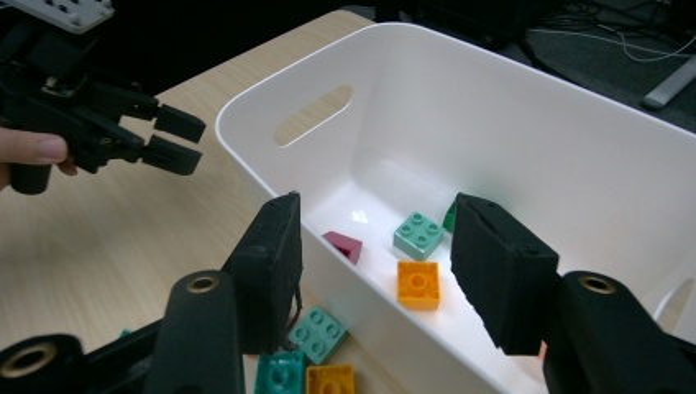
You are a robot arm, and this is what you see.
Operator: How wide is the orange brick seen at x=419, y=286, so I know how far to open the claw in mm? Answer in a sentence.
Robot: In reality, the orange brick seen at x=419, y=286 is 31 mm wide.
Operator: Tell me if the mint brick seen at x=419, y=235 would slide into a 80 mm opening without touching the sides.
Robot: Yes.
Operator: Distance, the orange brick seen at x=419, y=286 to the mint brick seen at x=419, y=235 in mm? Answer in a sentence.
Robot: The Euclidean distance from the orange brick seen at x=419, y=286 to the mint brick seen at x=419, y=235 measures 43 mm.
